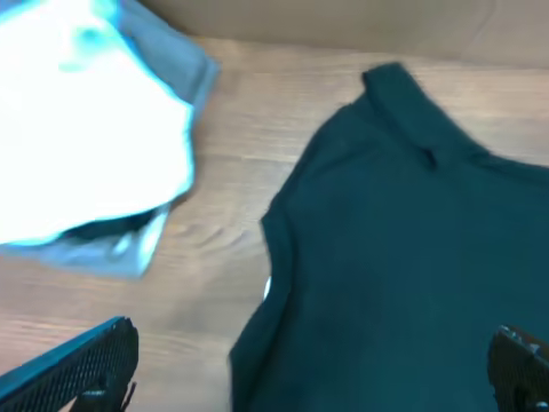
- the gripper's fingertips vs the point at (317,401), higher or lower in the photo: higher
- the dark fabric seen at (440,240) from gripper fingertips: 14.9 in
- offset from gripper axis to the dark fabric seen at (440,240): right: 5.9 in, down: 6.3 in
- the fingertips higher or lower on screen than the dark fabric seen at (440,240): lower
